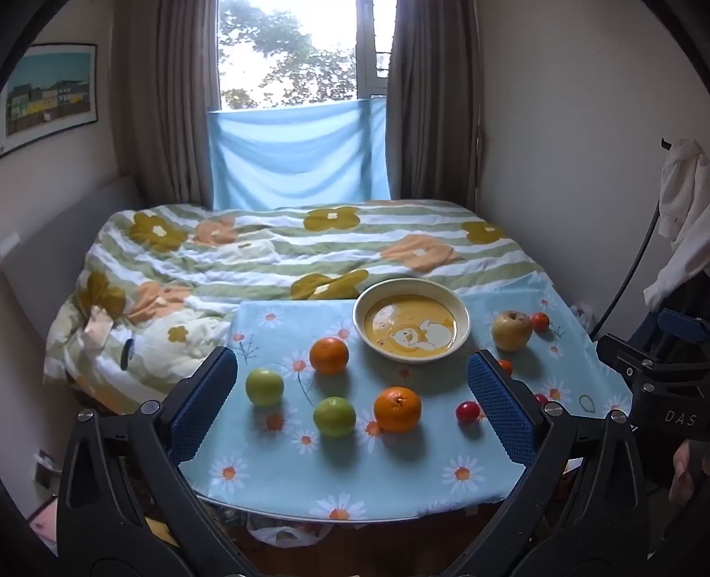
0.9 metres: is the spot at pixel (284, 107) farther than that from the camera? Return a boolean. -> true
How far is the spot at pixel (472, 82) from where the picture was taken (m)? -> 1.18 metres
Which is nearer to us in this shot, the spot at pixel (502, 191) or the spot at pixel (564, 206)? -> the spot at pixel (564, 206)
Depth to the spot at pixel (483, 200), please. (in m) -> 1.47 metres
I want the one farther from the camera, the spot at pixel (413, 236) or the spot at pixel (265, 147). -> the spot at pixel (265, 147)
